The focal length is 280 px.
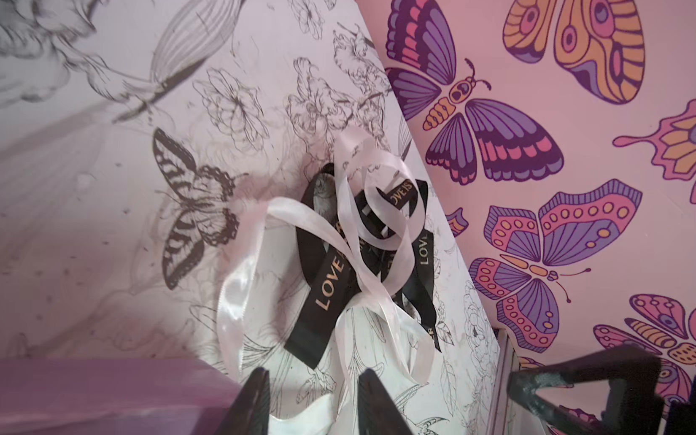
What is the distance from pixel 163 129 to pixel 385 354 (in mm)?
262

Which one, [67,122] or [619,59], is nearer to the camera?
[67,122]

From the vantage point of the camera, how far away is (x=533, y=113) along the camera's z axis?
413 mm

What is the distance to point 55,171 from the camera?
12.3 centimetres

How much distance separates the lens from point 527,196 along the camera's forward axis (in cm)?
45.4

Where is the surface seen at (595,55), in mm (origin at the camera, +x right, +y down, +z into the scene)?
(282, -174, 366)

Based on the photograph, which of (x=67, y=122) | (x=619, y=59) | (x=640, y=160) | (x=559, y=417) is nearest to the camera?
(x=67, y=122)

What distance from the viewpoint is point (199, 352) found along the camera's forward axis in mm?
155

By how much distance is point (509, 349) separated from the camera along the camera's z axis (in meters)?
0.546

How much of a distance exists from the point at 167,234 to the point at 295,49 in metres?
0.223

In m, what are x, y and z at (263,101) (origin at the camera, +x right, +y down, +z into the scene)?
(-0.074, -0.094, 0.239)

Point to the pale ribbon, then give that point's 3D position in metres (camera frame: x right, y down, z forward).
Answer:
(238,282), at (-0.071, 0.039, 0.174)

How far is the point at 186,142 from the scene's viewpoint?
0.583 ft

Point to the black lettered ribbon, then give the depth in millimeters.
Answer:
[327, 290], 205 millimeters

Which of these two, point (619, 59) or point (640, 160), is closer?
point (619, 59)

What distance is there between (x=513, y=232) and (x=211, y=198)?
1.521 feet

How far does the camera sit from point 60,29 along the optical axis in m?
0.138

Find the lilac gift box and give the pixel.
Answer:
(55,405)

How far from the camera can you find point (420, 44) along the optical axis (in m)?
0.447

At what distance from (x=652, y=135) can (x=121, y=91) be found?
0.525 meters
